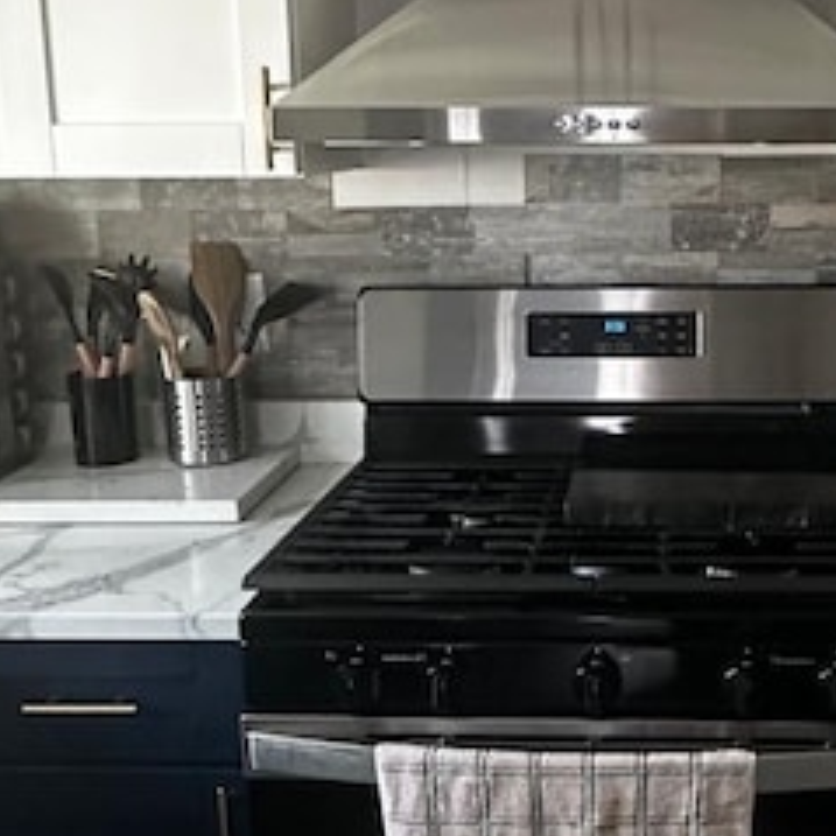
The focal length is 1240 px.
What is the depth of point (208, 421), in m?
1.931
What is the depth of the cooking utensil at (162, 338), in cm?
191.2
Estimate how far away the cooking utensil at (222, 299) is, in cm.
196.4
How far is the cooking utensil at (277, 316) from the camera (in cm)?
194.5
